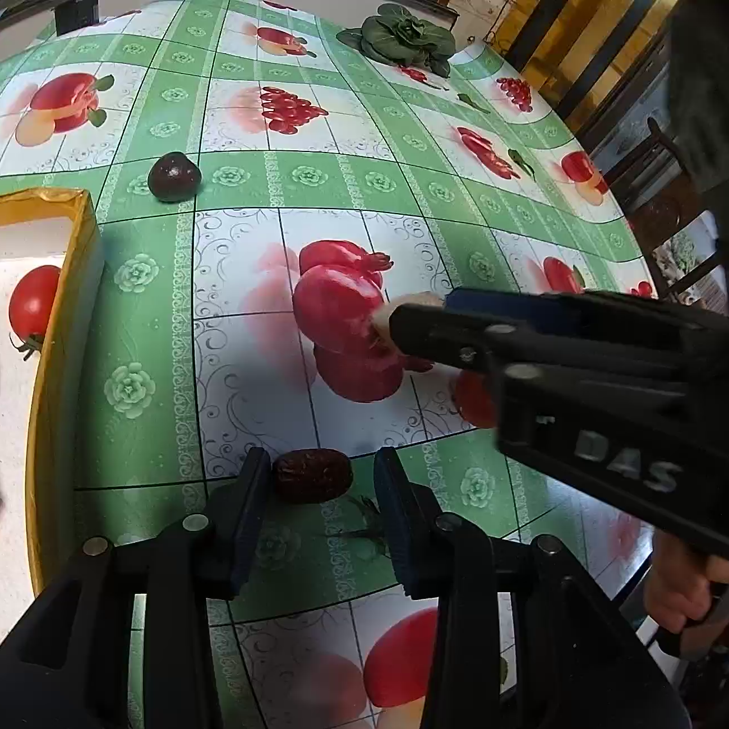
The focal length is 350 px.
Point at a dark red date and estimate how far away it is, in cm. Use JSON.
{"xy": [313, 476], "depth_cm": 11.5}
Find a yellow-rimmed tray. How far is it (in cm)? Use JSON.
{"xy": [57, 359], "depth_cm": 8.9}
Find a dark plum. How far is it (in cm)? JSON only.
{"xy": [174, 176], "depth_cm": 14.9}
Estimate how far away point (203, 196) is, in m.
0.169
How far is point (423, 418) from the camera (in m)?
0.152
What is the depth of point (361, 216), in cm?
19.0
